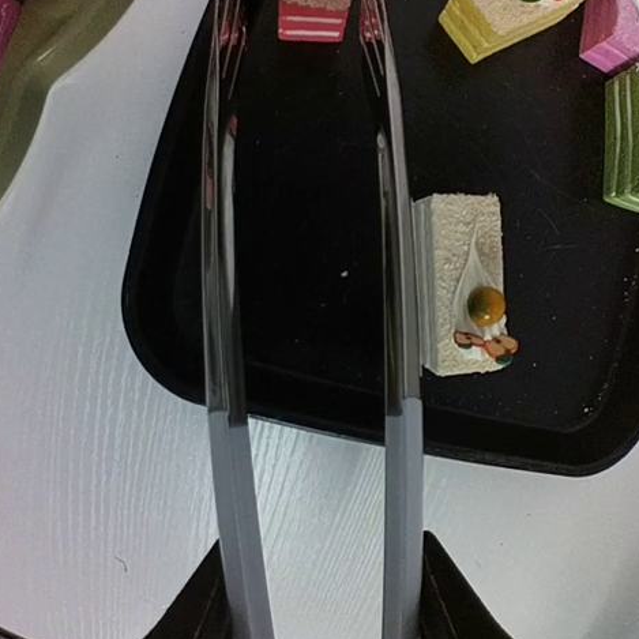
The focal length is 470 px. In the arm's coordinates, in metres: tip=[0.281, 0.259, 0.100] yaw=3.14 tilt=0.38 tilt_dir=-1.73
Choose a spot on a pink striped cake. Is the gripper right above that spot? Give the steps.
Pink striped cake: pixel (314, 14)
Going straight down, the gripper lands at: (313, 439)
Error right in the picture ≈ 0.002 m
Error up in the picture ≈ 0.162 m
Picture right, in the arm's axes = (cos(yaw), sin(yaw)) = (cos(3.14), sin(3.14)) = (-1.000, 0.002)
Picture up, in the arm's axes = (-sin(yaw), cos(yaw)) = (-0.002, -1.000)
Move = error right × picture right + error up × picture up = 0.002 × (-1.000, 0.002) + 0.162 × (-0.002, -1.000) = (-0.002, -0.162) m
Goal = tip + move = (0.281, 0.259) + (-0.002, -0.162) = (0.279, 0.097) m
Distance to move = √((-0.002)² + (-0.162)²) = 0.162 m
Lined up (within 0.02 m)? 0.162 ≥ 0.02, so no
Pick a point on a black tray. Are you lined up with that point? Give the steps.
Black tray: pixel (314, 195)
Going straight down, the gripper lands at: (313, 439)
Error right in the picture ≈ 0.003 m
Error up in the picture ≈ 0.094 m
Picture right, in the arm's axes = (cos(yaw), sin(yaw)) = (cos(3.14), sin(3.14)) = (-1.000, 0.002)
Picture up, in the arm's axes = (-sin(yaw), cos(yaw)) = (-0.002, -1.000)
Move = error right × picture right + error up × picture up = 0.003 × (-1.000, 0.002) + 0.094 × (-0.002, -1.000) = (-0.003, -0.094) m
Goal = tip + move = (0.281, 0.259) + (-0.003, -0.094) = (0.278, 0.165) m
Distance to move = √((-0.003)² + (-0.094)²) = 0.094 m
Lined up (within 0.02 m)? 0.094 ≥ 0.02, so no
